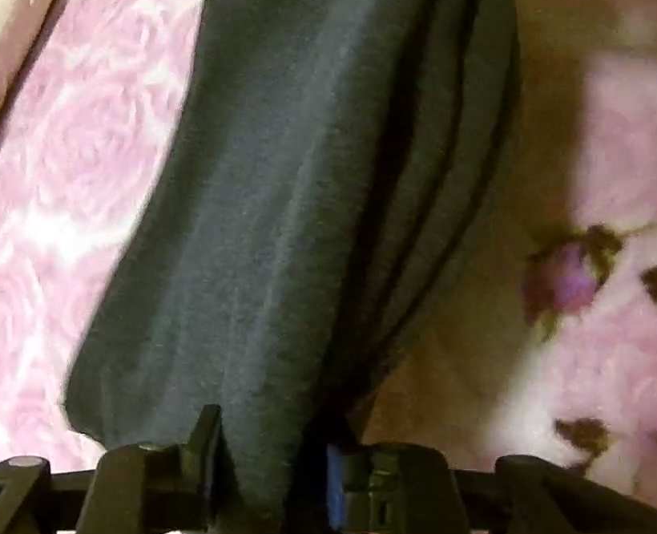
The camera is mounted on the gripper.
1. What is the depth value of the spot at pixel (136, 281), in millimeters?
278 mm
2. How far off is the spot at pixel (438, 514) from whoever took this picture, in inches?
3.2 in
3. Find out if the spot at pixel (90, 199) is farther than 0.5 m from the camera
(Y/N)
N
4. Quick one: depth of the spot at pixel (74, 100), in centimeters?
43.8 cm
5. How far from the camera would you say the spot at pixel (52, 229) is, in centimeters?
39.9 cm
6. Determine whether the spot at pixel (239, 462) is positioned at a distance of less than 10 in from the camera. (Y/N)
Y
